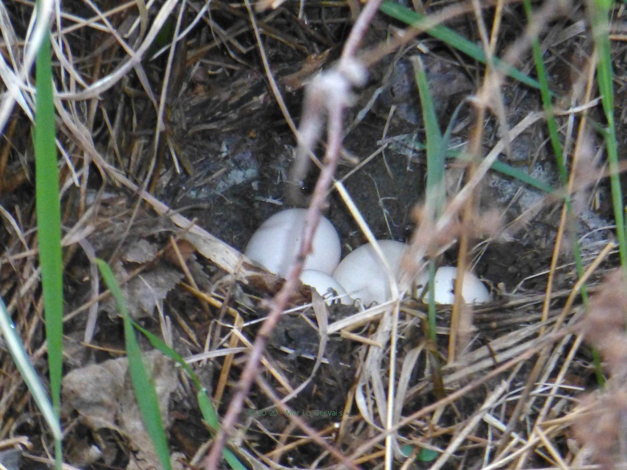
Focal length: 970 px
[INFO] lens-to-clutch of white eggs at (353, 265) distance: 16 in
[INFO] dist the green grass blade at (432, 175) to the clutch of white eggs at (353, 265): 4 in
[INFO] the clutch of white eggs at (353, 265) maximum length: 4 in
